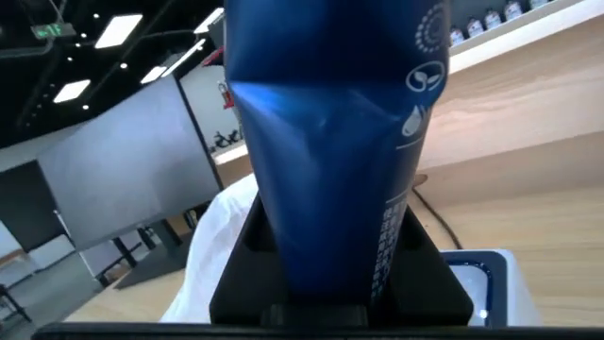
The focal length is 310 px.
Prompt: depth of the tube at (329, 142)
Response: 4.9 centimetres

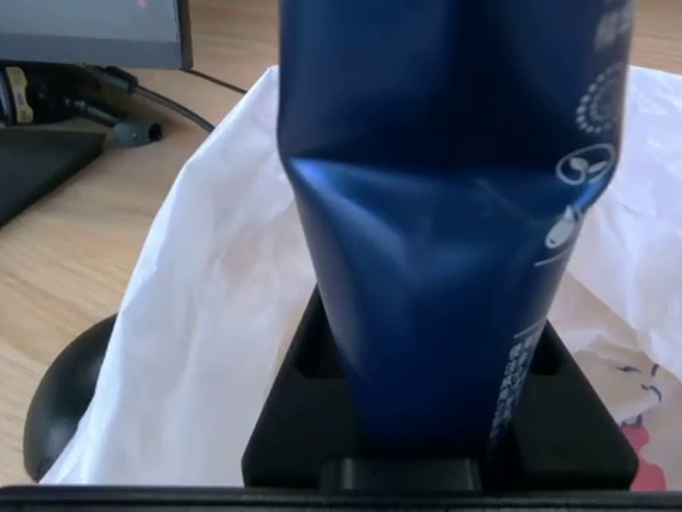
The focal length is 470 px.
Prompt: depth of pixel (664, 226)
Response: 16.5 centimetres

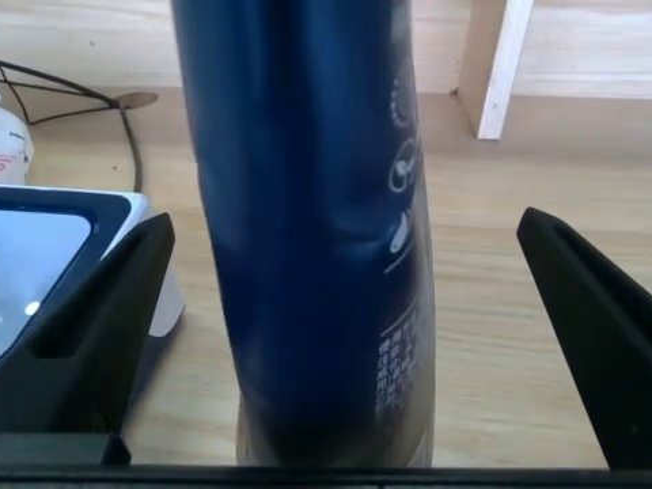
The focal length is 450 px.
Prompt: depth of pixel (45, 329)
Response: 7.8 centimetres

